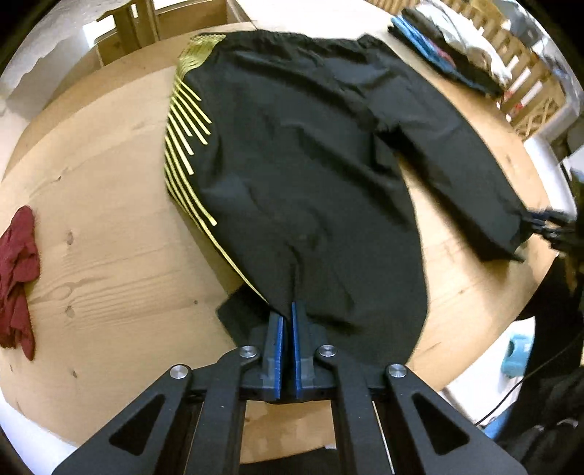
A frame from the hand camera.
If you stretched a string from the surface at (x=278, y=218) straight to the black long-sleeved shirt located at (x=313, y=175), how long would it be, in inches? 1.9 inches
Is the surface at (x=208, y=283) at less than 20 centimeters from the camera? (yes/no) yes
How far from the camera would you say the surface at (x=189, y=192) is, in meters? 0.135 meters
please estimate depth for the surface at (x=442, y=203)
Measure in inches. 7.1 inches
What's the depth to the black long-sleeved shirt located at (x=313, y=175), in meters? 0.161 meters
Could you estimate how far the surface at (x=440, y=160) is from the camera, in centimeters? 18.0 centimeters
